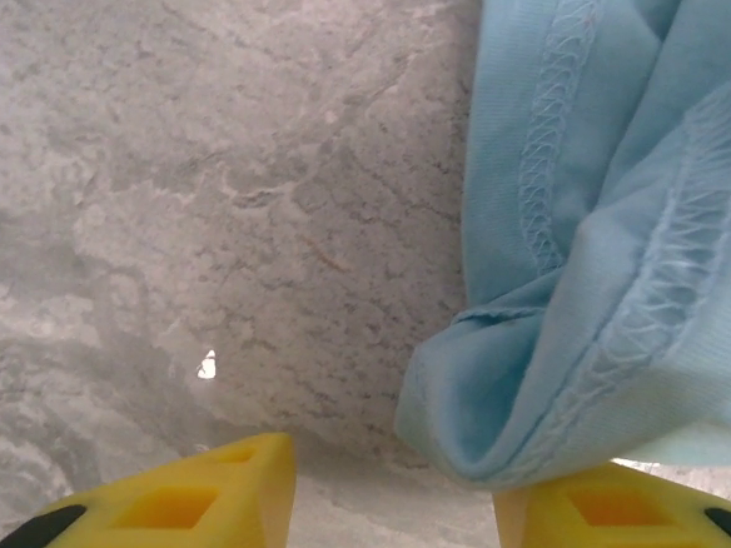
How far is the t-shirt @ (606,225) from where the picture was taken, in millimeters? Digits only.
55
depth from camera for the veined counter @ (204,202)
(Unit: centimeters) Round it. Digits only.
9
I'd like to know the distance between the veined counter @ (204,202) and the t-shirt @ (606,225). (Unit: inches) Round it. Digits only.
3
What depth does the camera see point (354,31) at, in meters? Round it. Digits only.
0.09
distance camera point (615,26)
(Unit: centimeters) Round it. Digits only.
8
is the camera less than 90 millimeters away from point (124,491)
Yep.
